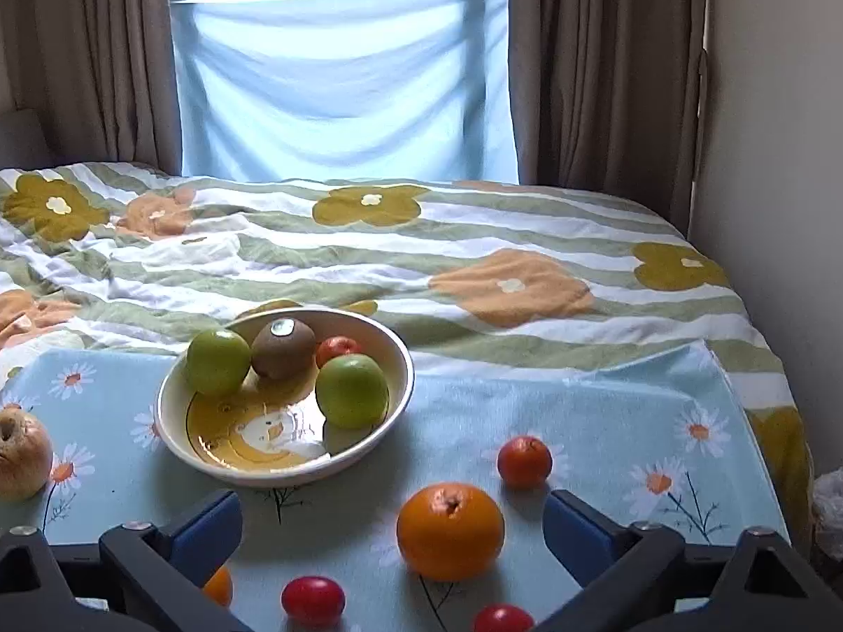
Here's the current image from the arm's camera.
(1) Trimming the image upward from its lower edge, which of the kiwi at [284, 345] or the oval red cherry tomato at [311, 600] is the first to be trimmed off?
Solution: the oval red cherry tomato
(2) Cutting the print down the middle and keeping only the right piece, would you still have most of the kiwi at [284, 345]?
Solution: no
